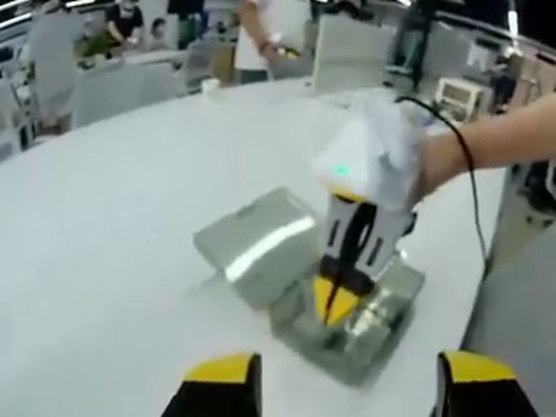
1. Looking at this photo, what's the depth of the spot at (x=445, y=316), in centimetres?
33.2 centimetres
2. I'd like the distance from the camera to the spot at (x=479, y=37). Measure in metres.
3.901 metres
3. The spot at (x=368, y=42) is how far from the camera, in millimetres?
1380 millimetres
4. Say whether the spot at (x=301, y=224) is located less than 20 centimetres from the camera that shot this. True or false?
false
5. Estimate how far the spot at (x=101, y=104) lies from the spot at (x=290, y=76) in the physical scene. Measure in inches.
41.9 inches
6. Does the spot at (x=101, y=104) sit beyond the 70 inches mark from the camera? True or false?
false
